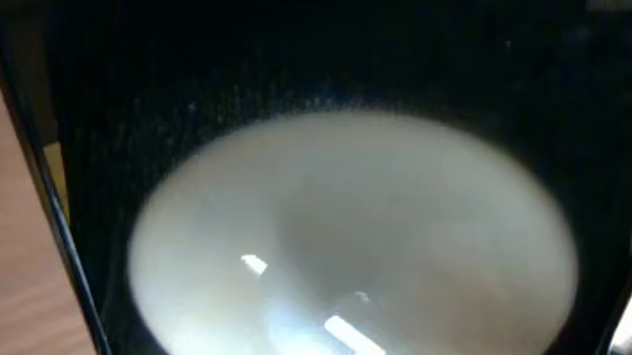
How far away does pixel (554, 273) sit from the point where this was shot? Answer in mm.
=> 70
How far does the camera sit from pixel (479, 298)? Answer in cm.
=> 7.2
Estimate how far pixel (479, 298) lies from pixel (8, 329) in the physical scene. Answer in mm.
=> 134
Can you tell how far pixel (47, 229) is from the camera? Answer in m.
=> 0.149
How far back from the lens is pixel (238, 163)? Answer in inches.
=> 2.6
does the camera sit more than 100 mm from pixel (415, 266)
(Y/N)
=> N
